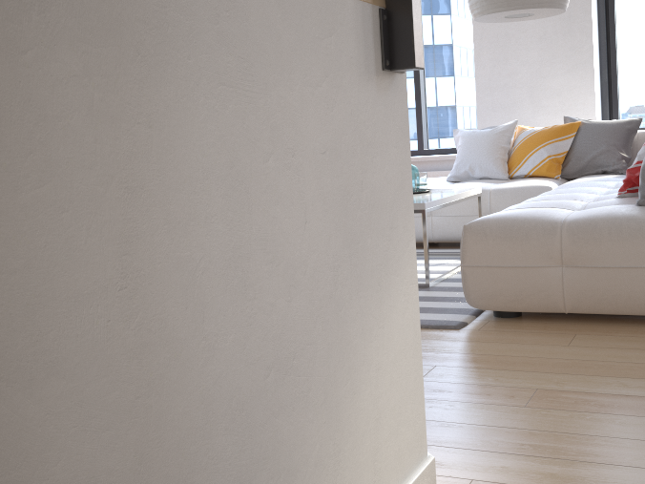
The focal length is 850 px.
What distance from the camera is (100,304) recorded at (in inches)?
35.1

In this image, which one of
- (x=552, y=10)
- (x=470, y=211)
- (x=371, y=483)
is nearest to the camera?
(x=371, y=483)

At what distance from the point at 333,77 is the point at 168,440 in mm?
693

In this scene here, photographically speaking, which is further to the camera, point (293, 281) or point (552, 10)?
point (552, 10)

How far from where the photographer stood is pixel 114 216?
2.99 feet

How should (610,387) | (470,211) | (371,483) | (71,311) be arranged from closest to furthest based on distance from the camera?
(71,311), (371,483), (610,387), (470,211)

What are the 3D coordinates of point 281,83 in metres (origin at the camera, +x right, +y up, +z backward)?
(-0.06, 0.24, -1.26)

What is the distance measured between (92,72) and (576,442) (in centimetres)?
167

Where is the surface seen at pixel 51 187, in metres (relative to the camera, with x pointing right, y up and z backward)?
(-0.27, 0.05, -0.83)

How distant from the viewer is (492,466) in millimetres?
2016

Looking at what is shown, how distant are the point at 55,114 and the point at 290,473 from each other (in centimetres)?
68

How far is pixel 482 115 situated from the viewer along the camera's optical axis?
7.44 metres

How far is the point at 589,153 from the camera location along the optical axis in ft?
19.6

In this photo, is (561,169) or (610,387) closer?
(610,387)

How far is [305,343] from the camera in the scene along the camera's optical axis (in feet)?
4.34

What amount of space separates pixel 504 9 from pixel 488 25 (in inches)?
102

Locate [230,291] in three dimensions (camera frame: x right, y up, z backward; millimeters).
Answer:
(-122, -66, -1124)

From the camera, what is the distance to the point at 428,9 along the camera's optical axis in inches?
314

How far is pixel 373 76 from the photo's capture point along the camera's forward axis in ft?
5.20

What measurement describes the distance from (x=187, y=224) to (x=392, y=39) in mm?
774

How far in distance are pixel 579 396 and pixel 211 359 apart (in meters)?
1.69

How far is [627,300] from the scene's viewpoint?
10.8 ft

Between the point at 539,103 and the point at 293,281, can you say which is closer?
the point at 293,281
